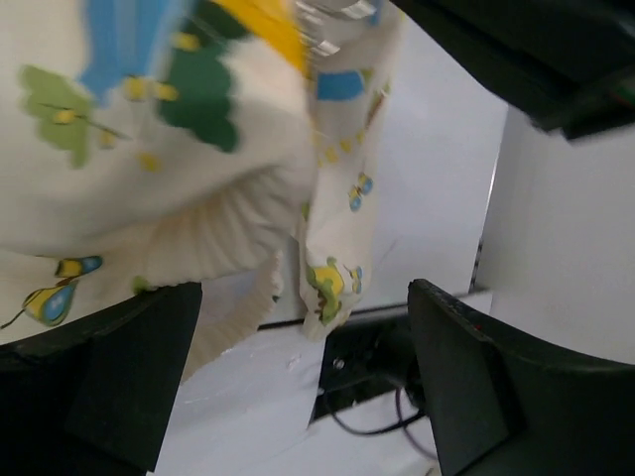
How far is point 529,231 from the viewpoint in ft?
2.086

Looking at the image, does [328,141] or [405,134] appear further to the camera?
[405,134]

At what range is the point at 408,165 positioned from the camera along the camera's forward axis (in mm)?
456

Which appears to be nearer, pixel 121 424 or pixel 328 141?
pixel 121 424

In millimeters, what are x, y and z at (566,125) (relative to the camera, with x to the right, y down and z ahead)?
(79, -37, 122)

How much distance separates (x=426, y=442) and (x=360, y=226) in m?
0.438

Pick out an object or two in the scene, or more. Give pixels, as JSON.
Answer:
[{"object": "jacket", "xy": [150, 149]}]

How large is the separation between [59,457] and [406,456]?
0.626 meters

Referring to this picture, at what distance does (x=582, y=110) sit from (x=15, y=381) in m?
0.149

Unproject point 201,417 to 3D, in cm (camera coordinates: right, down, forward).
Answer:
(-10.0, 15.2, 33.4)

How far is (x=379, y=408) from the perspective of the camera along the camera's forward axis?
20.42 inches

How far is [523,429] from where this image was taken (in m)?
0.066

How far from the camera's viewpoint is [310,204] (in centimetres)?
30.4

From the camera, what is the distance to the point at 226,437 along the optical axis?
0.357 metres

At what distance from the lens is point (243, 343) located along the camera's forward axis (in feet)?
1.136

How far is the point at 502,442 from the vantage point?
7.4 cm

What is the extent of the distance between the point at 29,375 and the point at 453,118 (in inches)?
20.54

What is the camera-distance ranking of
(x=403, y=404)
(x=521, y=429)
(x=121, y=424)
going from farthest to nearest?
(x=403, y=404) > (x=121, y=424) > (x=521, y=429)
